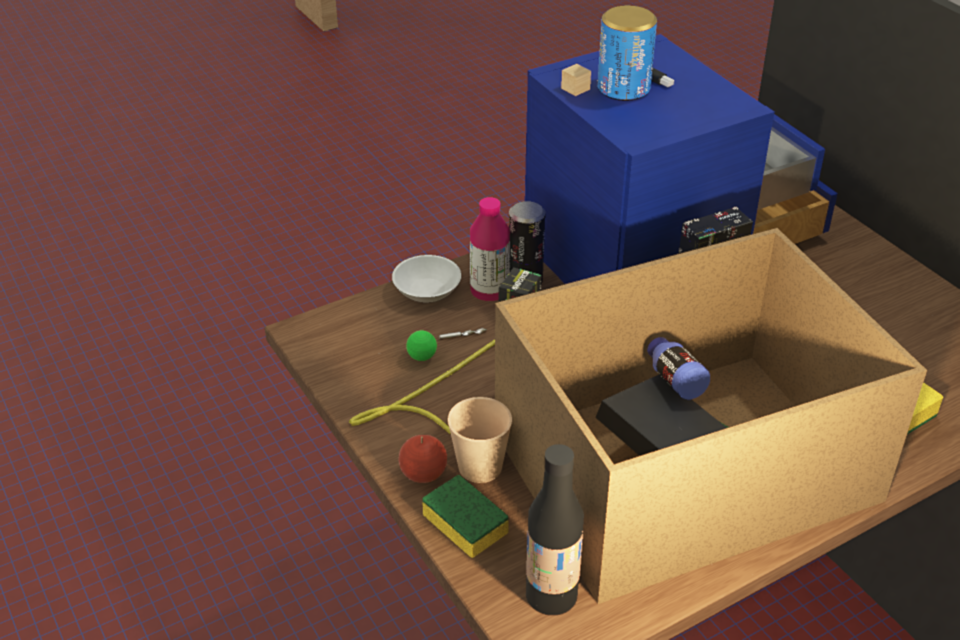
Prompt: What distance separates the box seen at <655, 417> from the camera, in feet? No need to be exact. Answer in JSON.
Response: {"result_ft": 5}

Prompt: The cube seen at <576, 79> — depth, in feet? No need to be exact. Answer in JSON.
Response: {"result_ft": 5}

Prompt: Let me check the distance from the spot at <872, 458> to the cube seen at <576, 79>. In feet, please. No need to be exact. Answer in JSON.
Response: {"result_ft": 2}

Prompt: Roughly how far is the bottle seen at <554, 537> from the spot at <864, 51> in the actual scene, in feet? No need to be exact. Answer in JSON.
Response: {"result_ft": 3}

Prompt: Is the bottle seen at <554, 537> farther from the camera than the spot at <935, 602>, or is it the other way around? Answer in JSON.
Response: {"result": "spot at <935, 602>"}

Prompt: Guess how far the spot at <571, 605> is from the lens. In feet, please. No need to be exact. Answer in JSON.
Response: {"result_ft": 4}

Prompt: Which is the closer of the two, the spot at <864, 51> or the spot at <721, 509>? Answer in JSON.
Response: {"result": "spot at <721, 509>"}

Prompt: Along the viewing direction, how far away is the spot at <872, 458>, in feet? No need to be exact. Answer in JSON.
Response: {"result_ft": 5}

